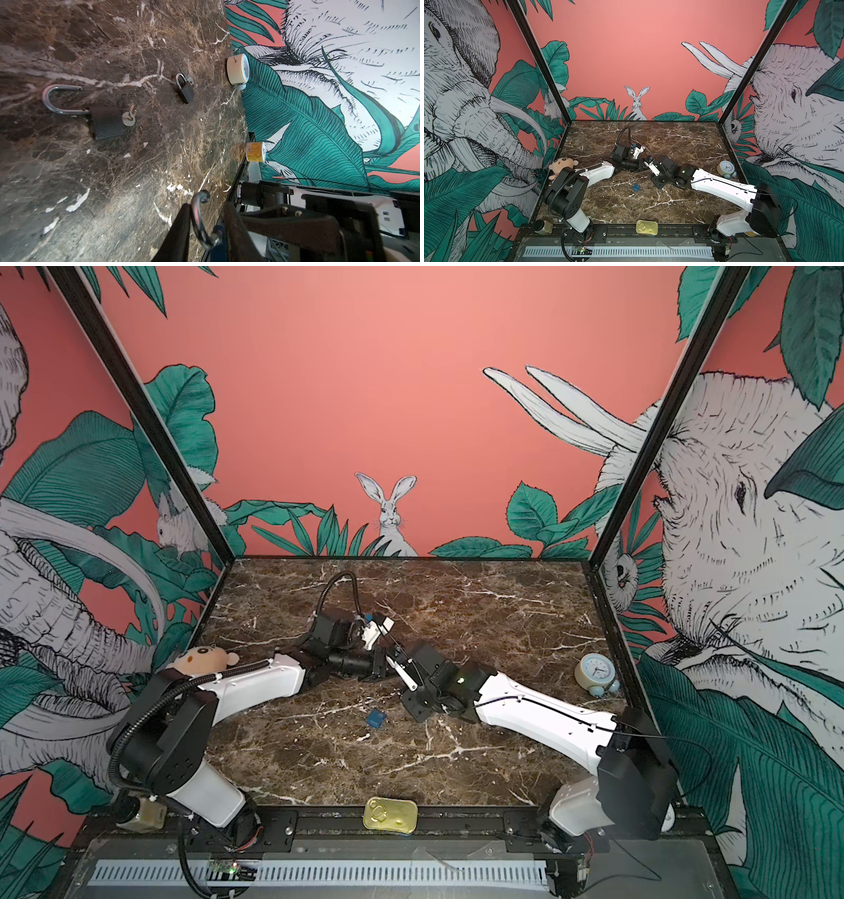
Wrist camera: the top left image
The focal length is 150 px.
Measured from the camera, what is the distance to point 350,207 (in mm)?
108

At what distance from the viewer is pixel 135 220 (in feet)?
0.605

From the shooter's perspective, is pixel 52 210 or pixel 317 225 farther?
pixel 52 210

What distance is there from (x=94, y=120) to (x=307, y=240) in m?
0.200

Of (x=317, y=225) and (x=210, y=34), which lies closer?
(x=317, y=225)

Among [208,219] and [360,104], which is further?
[360,104]

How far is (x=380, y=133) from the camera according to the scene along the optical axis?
0.499m

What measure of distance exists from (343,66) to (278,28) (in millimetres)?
243

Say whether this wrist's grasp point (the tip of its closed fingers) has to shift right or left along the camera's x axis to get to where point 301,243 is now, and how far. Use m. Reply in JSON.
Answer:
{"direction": "right", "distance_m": 0.067}

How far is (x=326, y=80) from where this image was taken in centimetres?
50.9

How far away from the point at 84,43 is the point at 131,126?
9.3 cm

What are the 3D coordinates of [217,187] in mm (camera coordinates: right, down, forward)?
(29, 145, 370)

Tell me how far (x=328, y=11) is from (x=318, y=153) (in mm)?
473

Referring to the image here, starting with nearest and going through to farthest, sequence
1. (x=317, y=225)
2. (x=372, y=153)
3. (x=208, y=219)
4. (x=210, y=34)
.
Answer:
(x=317, y=225)
(x=208, y=219)
(x=210, y=34)
(x=372, y=153)

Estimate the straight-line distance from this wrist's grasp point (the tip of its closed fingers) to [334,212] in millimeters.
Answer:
105

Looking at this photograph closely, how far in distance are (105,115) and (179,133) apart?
0.411 feet

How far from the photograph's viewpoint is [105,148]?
0.531ft

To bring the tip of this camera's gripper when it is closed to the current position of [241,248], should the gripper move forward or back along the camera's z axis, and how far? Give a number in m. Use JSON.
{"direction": "back", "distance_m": 0.034}

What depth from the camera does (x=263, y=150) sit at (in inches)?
22.86

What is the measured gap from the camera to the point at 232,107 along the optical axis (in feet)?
1.629

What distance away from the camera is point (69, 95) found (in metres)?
0.138

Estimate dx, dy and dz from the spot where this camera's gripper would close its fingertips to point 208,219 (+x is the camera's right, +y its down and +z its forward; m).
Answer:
(0.007, 0.141, 0.232)

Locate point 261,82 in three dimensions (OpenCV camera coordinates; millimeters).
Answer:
(230, -168, 607)

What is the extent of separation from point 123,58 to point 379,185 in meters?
0.909

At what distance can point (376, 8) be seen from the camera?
401mm

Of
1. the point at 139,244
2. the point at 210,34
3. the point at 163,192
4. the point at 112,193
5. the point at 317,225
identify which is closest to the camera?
the point at 317,225

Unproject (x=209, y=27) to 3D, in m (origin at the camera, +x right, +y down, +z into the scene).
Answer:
(0.010, -0.245, 0.390)
